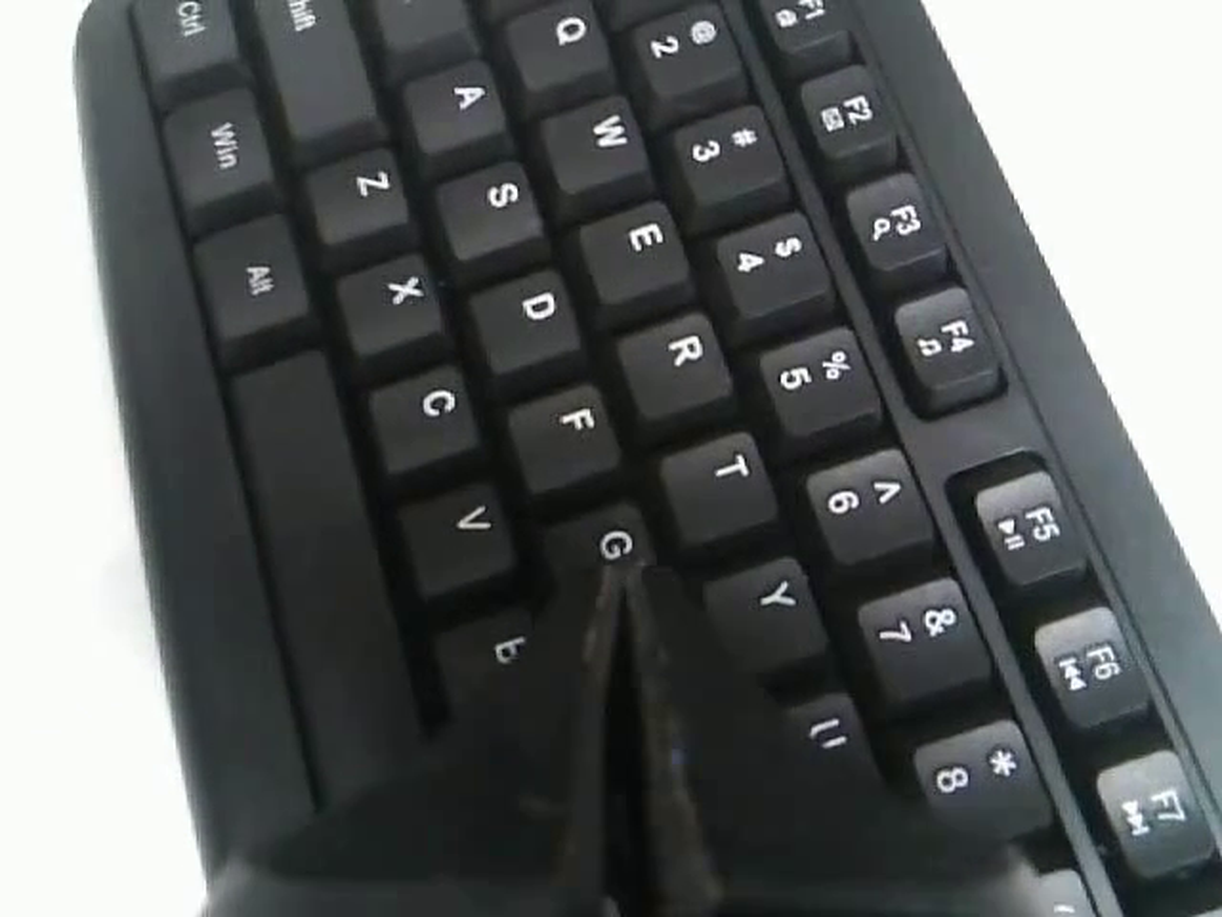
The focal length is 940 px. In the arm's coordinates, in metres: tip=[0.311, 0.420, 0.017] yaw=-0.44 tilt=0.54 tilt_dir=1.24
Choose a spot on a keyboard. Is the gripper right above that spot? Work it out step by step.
Keyboard: at (503, 295)
Going straight down, the gripper lands at: (623, 678)
Error right in the picture ≈ -0.019 m
Error up in the picture ≈ 0.055 m
Picture right, in the arm's axes = (cos(yaw), sin(yaw)) = (cos(-0.44), sin(-0.44)) = (0.905, -0.426)
Picture up, in the arm's axes = (-sin(yaw), cos(yaw)) = (0.426, 0.905)
Move = error right × picture right + error up × picture up = -0.019 × (0.905, -0.426) + 0.055 × (0.426, 0.905) = (0.006, 0.058) m
New position = tip + move = (0.311, 0.420) + (0.006, 0.058) = (0.317, 0.478) m
Distance to move = √(0.006² + 0.058²) = 0.058 m
Lined up (within 0.02 m)? 0.058 ≥ 0.02, so no
